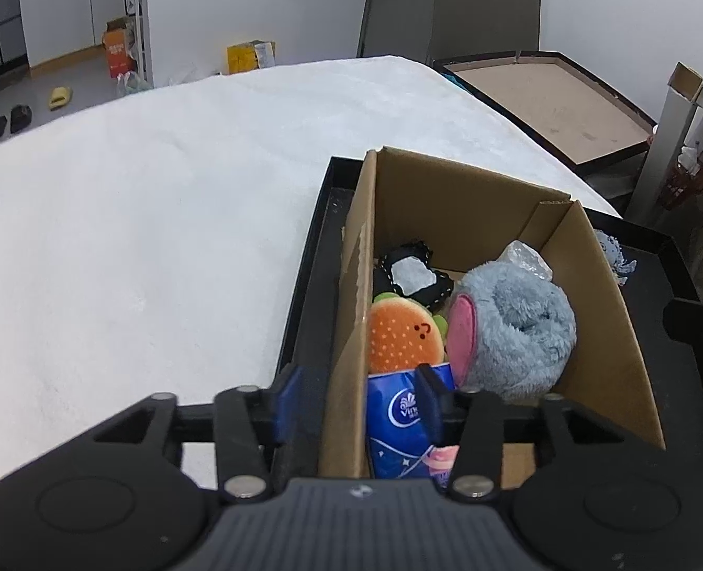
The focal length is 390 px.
Question: How much more distant from the viewpoint is the small grey knitted toy at [616, 255] than the cardboard box at [475, 203] in mm?
Answer: I'd say 80 mm.

Question: How much more distant from the viewpoint is the point at [255, 99] than the orange burger plush at [401, 339] in mm?
Answer: I'd say 270 mm.

Question: How much more distant from the viewpoint is the point at [529, 10] than the grey plush at [527, 328] in mm?
Answer: I'd say 525 mm.

Question: How much more distant from the viewpoint is the point at [182, 77] than the point at [169, 98] in mm?
Answer: I'd say 758 mm.

Question: How much more distant from the viewpoint is the point at [191, 92] than the blue tissue pack at [401, 417] in mm?
Answer: I'd say 304 mm.

